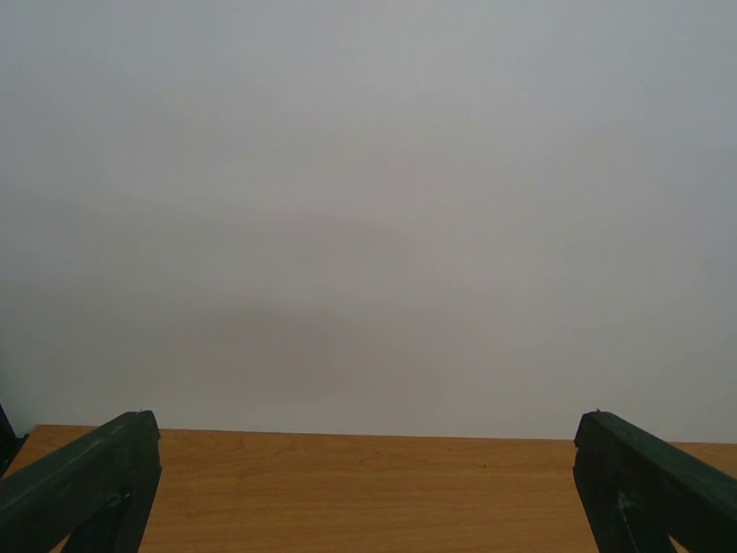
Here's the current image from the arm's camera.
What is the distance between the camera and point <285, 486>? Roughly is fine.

49 cm

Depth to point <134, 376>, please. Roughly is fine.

49 cm

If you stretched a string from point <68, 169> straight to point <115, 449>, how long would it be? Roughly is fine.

37 cm

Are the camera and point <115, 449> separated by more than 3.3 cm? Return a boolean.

true

